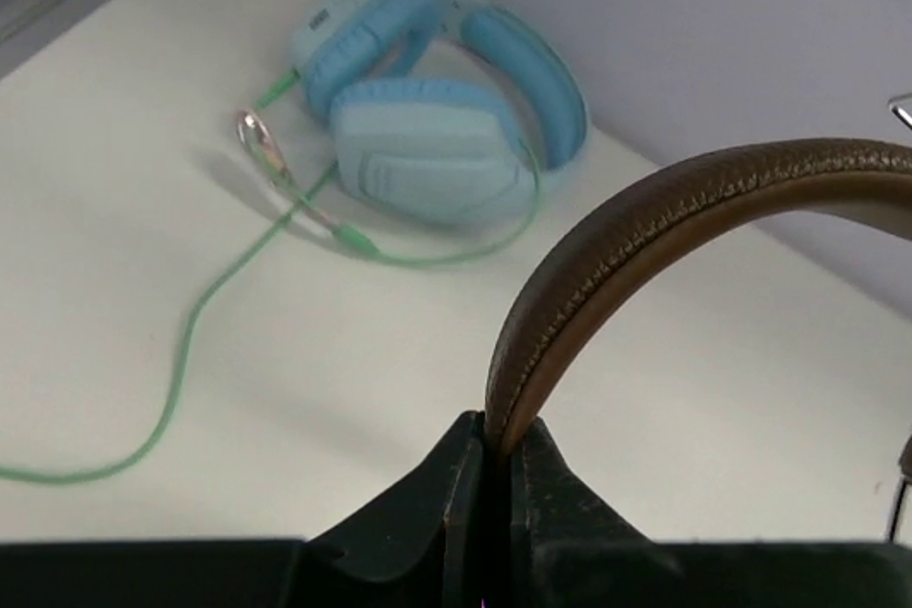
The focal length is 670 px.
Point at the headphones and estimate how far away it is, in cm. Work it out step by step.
Pixel: (432, 151)
Opposite edges: (292, 45), (575, 166)
Apparent size = √((575 - 292)² + (166 - 45)²) = 308 px
Real size ≈ 19.5 cm
Depth = focal length · real size / apparent size = 670 · 19.5 / 308 = 42.4 cm
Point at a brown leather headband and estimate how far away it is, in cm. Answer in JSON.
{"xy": [894, 189], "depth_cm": 12.3}
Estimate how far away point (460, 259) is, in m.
0.45
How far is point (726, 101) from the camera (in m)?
0.52
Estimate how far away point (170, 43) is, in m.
0.44
